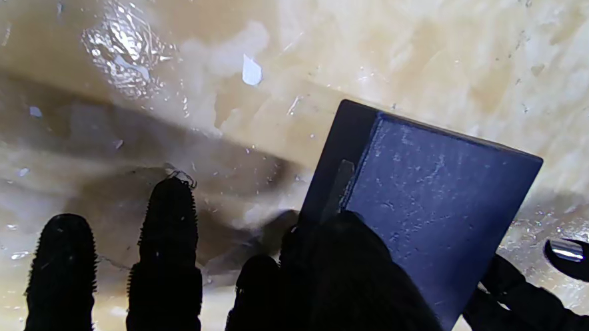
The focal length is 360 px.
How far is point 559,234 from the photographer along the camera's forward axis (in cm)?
32.2

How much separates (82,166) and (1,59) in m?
0.04

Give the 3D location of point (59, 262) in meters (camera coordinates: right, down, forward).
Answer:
(-0.062, 0.025, 0.087)

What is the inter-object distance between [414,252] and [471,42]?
11.0 cm

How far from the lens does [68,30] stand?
109 millimetres

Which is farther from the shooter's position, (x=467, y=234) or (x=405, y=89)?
(x=467, y=234)

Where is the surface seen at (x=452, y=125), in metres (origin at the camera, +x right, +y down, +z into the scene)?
(0.084, -0.021, 0.210)

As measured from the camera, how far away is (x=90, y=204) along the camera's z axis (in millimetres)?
130

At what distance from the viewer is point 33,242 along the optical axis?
0.409ft

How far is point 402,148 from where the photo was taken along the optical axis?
162 mm

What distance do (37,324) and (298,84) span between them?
123 millimetres

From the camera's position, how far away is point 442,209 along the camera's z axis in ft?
0.64

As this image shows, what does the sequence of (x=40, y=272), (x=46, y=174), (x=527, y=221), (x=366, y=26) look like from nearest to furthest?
(x=40, y=272), (x=46, y=174), (x=366, y=26), (x=527, y=221)

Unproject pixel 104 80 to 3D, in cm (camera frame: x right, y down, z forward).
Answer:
(-6.5, -2.9, 11.9)

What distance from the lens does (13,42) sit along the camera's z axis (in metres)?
0.10

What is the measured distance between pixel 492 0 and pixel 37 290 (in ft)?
0.73

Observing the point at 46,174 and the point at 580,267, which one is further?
the point at 580,267

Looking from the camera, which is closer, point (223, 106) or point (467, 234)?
point (223, 106)

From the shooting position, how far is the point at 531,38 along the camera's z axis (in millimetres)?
214

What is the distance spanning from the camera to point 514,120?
0.23 meters

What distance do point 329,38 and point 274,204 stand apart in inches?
2.99

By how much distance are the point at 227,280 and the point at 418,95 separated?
132 mm

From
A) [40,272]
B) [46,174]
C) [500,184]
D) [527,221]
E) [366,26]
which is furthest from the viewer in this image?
[527,221]
